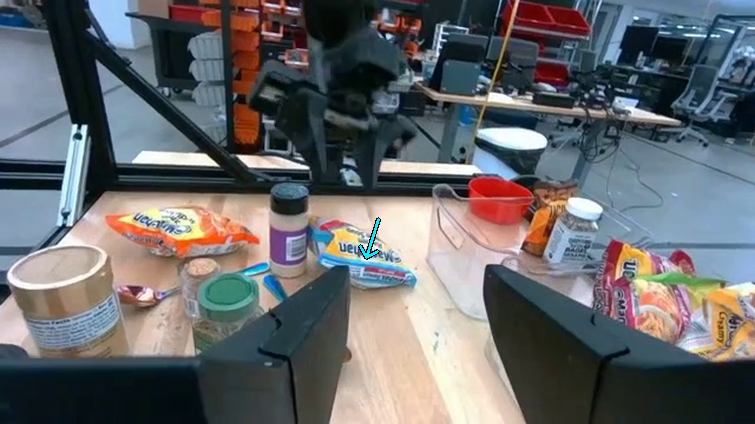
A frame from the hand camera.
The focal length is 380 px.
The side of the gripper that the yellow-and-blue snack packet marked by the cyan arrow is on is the left.
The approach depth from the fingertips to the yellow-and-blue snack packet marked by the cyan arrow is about 12.0 inches.
